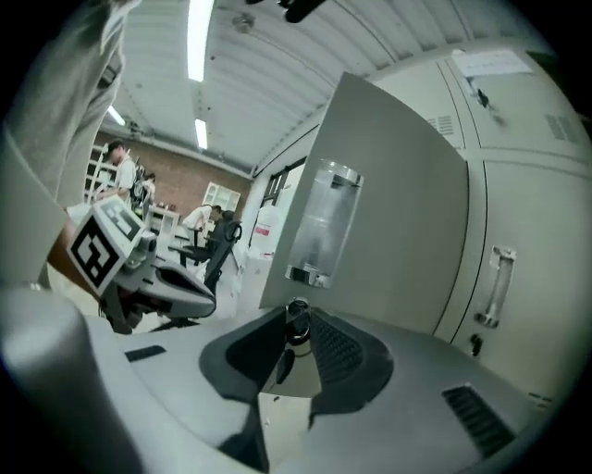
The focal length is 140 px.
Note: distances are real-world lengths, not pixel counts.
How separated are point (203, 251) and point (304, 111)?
255.4 cm

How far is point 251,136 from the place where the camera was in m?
2.621

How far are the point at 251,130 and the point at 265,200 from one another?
1819 mm

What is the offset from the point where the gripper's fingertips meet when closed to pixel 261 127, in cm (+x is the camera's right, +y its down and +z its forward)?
(-69.5, -221.5, 214.7)

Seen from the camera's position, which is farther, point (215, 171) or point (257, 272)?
point (215, 171)

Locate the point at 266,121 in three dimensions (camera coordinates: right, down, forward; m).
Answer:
(-0.551, -2.106, 2.061)

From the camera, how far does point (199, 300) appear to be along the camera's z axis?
15.2 centimetres

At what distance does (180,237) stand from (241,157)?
115.44 inches

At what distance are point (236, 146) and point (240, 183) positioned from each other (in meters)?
1.244

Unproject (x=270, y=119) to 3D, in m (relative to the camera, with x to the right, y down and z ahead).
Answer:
(-0.472, -2.086, 2.003)

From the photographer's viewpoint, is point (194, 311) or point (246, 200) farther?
point (246, 200)

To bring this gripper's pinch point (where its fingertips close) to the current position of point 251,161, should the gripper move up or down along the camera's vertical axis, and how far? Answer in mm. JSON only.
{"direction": "up", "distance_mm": 2483}

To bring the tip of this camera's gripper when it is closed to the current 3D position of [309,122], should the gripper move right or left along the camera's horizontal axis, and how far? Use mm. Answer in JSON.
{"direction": "right", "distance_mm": 186}

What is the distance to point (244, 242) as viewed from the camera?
3.848m

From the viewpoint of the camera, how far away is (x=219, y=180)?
152.68 inches

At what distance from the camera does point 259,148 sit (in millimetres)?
3086

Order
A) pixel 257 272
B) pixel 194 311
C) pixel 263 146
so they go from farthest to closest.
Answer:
pixel 263 146
pixel 257 272
pixel 194 311

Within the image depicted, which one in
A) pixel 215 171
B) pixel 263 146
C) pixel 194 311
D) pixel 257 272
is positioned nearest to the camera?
pixel 194 311

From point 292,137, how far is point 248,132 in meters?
1.130

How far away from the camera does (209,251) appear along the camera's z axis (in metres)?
1.937

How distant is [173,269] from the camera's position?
0.160 meters

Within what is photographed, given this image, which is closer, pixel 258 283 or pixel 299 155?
pixel 258 283

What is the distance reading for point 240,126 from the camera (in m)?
2.302

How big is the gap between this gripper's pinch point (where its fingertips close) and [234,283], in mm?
1651

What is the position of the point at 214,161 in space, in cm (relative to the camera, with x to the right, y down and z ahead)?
(-254.5, -235.3, 358.8)

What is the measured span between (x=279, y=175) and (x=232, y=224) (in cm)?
293.9

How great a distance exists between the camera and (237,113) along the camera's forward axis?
1.927 metres
